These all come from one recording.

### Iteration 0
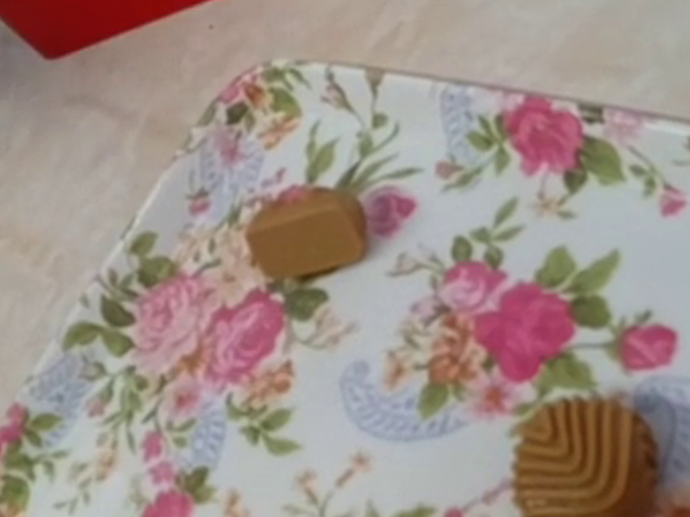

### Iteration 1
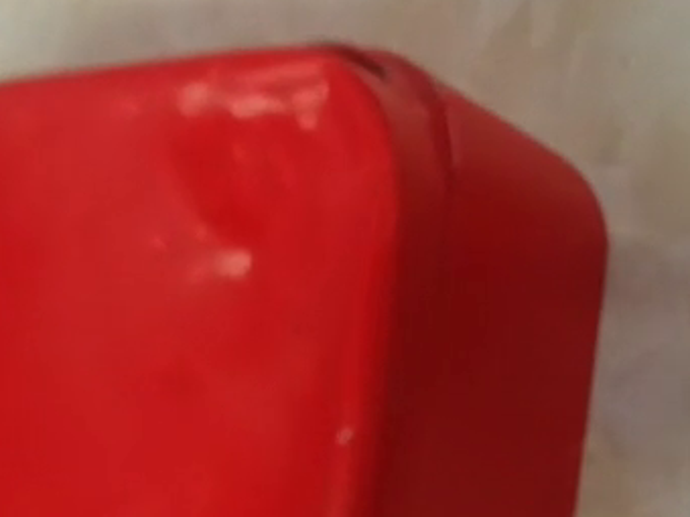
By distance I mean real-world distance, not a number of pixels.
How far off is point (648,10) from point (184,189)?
Best guess: 9.3 cm.
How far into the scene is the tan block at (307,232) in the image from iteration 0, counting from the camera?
It's about 27.5 cm away.
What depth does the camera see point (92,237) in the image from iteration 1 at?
Looks like 15.9 cm.
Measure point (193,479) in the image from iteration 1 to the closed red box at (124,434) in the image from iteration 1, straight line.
Straight line: 1.6 cm.
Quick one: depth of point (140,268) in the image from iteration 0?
Close to 32.3 cm.
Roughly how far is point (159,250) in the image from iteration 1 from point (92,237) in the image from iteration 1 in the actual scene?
I'd say 1.6 cm.
